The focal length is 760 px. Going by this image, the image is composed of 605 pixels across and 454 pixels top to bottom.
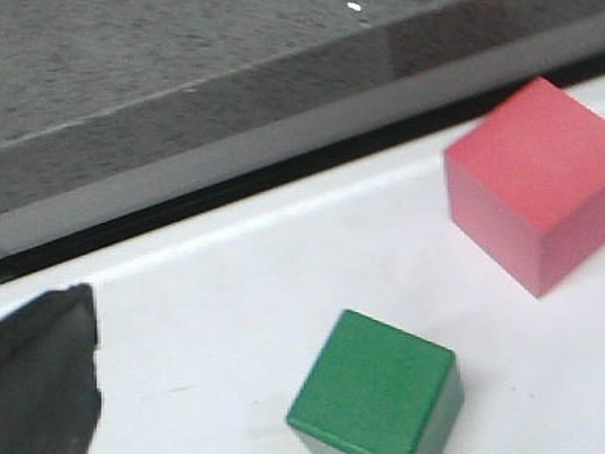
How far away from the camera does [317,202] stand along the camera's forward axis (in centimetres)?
40.0

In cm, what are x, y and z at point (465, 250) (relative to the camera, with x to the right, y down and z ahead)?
(7.8, 1.1, 36.4)

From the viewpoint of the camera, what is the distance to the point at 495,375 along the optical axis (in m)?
0.330

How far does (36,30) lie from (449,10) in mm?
199

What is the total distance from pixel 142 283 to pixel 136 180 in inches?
2.08

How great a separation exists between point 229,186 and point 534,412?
19.2cm

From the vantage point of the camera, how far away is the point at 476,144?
322 mm

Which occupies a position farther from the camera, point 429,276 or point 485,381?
point 429,276

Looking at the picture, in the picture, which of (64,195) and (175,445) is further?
(64,195)

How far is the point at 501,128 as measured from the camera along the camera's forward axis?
1.060 feet

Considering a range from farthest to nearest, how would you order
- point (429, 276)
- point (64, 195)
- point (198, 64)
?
point (64, 195)
point (429, 276)
point (198, 64)

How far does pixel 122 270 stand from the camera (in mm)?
409

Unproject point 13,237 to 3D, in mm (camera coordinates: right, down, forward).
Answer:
(-147, 5, 411)

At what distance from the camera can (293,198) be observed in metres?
0.405

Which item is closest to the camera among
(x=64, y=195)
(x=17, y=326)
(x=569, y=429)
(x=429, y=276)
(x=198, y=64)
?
(x=17, y=326)

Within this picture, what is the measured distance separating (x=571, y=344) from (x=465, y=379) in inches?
1.90

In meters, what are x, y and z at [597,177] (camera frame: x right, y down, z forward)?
(0.119, -0.020, 0.299)

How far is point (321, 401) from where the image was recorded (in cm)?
29.1

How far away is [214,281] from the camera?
39.1 centimetres

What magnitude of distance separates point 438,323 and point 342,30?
0.138 meters

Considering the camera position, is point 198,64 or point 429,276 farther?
point 429,276

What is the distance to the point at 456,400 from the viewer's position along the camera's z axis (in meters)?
0.308

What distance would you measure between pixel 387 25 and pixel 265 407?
176 millimetres
